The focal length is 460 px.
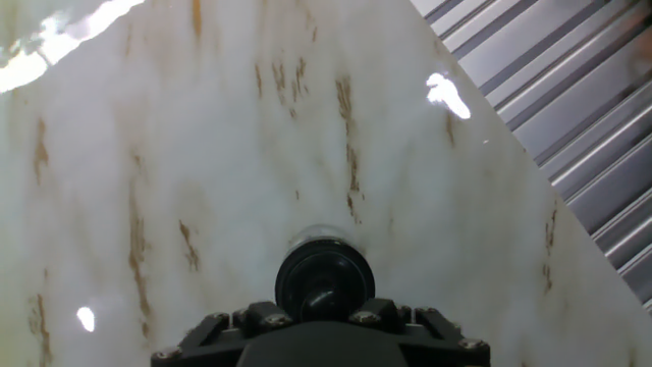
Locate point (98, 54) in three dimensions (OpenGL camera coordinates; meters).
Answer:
(-0.197, 0.106, -0.395)

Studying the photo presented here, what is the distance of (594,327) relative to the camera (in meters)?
0.409

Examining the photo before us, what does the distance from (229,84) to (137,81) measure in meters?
0.079

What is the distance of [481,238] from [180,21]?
1.056ft

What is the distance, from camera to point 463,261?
40.5cm

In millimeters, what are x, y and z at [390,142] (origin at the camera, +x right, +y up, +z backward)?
(54, 33, -404)

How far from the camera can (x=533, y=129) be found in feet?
1.349

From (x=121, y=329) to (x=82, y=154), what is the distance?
0.153 metres

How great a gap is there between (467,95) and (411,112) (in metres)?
0.052

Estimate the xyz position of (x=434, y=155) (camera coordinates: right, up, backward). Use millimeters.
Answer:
(93, 21, -405)

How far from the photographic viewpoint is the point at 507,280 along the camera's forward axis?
0.407 m

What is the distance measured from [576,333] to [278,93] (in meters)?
0.337

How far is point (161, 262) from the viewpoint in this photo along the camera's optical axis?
39.5cm

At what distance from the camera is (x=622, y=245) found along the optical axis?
1.357ft

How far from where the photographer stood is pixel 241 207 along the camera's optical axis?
399mm

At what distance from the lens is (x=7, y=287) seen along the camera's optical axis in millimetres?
388

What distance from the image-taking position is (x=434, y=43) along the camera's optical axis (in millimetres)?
407

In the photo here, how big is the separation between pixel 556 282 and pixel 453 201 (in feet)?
0.381
